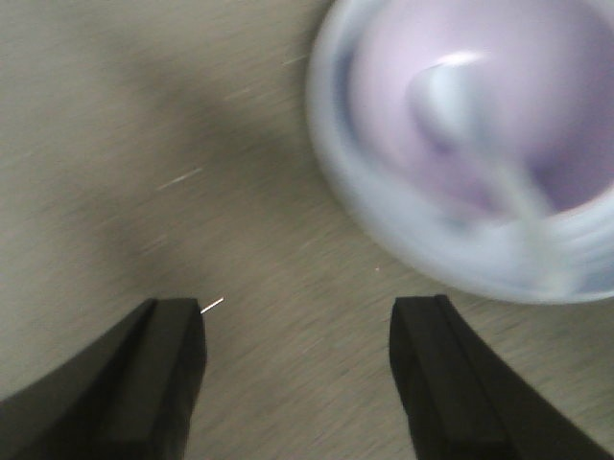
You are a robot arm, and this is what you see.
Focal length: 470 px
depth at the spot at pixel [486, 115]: 28.7 cm.
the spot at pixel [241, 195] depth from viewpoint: 31.9 cm.
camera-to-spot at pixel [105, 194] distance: 33.8 cm.
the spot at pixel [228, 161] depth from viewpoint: 32.4 cm.
